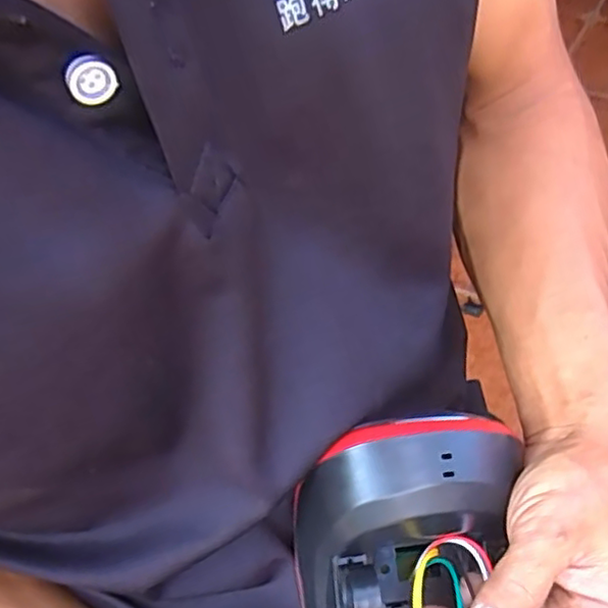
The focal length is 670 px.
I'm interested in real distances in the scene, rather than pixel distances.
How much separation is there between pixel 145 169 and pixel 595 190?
23.3 cm

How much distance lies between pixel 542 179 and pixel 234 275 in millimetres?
187

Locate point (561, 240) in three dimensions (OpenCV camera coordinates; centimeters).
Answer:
(12.8, -3.0, 32.4)

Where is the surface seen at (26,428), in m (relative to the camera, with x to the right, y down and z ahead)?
(-0.078, 0.039, 0.206)

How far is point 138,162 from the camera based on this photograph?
0.200 meters

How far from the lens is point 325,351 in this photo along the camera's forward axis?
28.0 cm

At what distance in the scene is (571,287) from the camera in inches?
12.40

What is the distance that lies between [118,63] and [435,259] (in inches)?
6.31

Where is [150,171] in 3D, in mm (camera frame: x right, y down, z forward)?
(-39, -33, 201)

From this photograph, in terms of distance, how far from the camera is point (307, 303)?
273 millimetres

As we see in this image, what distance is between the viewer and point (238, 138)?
0.737ft

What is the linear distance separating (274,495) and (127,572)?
0.243ft

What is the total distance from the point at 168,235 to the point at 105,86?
0.128 feet

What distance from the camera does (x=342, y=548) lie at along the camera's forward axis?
28.2cm

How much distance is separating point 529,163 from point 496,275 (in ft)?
0.190

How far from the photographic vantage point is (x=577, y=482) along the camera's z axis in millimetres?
252

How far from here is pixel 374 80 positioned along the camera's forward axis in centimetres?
24.0

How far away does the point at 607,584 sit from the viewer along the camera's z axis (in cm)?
24.0
